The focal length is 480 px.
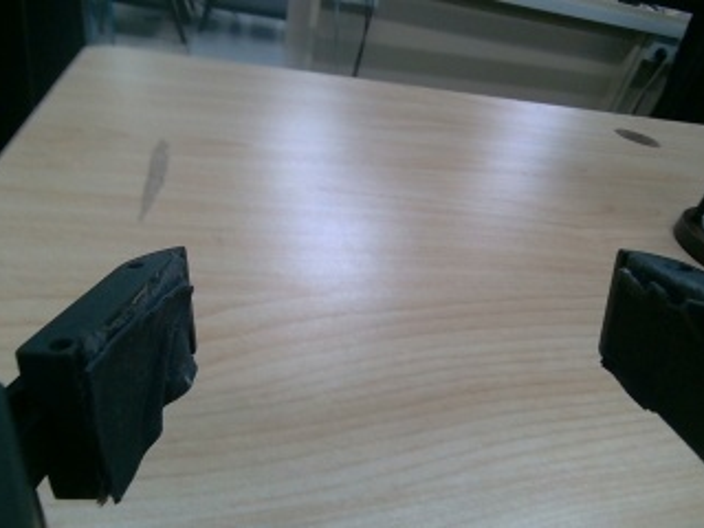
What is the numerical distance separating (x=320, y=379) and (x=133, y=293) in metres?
0.095

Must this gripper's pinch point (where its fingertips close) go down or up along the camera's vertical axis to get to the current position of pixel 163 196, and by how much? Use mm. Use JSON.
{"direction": "up", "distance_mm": 40}

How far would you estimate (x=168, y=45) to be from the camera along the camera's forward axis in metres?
2.747

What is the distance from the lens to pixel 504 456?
0.150 metres

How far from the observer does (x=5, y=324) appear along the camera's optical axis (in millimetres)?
153

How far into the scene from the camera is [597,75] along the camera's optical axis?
1704 mm

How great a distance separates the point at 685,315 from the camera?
0.252 feet

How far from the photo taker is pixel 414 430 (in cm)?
15.2

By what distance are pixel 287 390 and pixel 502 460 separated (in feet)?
0.234

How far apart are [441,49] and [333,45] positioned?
35.8 cm

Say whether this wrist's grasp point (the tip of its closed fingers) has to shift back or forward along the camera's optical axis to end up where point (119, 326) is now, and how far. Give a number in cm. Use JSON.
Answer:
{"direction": "back", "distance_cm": 4.3}

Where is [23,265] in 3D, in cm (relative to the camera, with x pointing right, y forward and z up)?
(-12.3, 17.6, 0.0)

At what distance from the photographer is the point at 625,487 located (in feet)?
0.492

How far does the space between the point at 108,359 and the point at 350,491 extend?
0.089 metres

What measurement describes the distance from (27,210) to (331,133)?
0.206 m

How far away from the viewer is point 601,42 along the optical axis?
163.0 cm

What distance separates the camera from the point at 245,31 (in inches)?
133.09

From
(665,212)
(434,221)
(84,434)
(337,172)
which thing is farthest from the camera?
(665,212)

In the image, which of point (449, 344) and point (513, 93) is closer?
point (449, 344)

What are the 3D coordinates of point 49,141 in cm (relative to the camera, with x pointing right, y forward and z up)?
(-16.4, 25.5, 6.6)

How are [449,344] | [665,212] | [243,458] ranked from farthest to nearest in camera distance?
1. [665,212]
2. [449,344]
3. [243,458]

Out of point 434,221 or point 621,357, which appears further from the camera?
point 434,221

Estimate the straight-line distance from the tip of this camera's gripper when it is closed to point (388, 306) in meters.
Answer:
0.087

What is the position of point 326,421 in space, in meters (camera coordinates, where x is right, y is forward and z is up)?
(-0.008, 0.148, -0.049)

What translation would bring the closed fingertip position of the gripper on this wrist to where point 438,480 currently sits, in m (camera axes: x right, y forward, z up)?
(0.016, 0.026, -0.057)

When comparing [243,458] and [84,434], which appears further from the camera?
[243,458]

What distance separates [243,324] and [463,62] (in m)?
1.628
